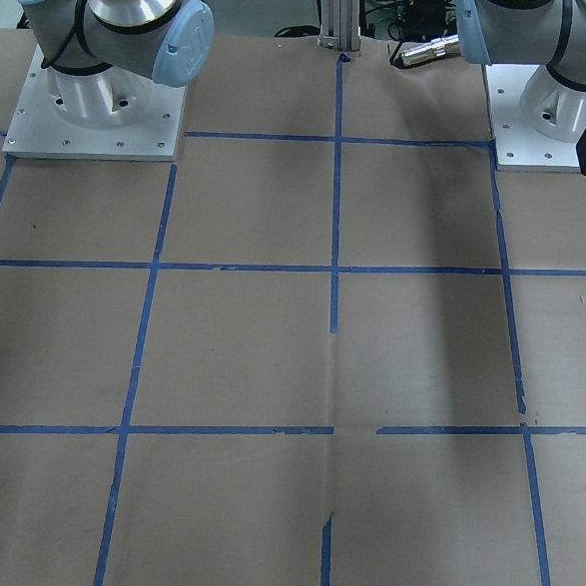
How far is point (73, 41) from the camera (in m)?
0.924
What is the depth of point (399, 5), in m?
2.234
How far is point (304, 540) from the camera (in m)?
0.786
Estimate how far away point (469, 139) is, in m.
1.103
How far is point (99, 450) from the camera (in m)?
0.828
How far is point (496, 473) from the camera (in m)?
0.833
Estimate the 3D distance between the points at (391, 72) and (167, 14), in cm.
41.4
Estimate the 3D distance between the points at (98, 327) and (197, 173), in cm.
28.4
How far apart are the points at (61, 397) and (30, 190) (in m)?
0.349
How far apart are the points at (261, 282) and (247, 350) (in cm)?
10.6
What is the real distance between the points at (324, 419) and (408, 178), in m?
0.408
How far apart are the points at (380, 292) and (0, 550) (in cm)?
54.3
